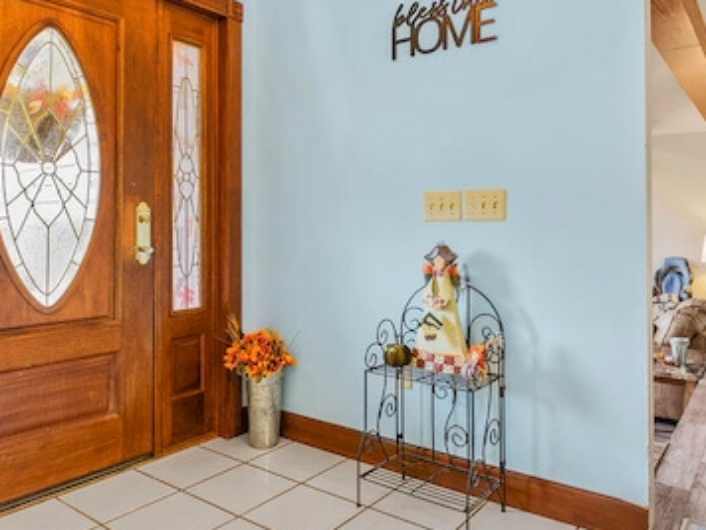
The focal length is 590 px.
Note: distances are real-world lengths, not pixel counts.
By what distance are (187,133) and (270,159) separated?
0.44 m

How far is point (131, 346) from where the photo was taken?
8.92 feet

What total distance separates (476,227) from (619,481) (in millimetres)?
1066

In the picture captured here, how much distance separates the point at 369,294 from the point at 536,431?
0.93 meters

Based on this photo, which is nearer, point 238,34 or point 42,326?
point 42,326

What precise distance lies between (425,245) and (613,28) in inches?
44.1

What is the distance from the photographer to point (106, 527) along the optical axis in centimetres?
224

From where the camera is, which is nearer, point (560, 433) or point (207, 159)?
point (560, 433)

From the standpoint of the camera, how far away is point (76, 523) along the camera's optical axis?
2266 mm

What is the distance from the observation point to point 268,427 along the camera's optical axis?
119 inches

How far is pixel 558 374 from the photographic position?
230cm

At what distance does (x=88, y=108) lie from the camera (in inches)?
97.8

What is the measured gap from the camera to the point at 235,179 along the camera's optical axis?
3098mm

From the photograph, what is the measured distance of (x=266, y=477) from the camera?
2688 millimetres

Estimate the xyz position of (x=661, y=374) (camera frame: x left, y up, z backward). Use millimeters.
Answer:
(-1931, -671, -3765)

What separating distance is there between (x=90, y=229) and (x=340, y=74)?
1.35 meters

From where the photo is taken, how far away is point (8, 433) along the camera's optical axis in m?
2.33

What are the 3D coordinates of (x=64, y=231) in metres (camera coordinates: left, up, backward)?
(1.19, 0.15, -2.44)

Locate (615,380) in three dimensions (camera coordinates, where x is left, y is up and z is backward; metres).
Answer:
(-0.95, -0.41, -2.17)

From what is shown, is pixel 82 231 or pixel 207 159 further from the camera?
pixel 207 159

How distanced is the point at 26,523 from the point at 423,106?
7.42ft
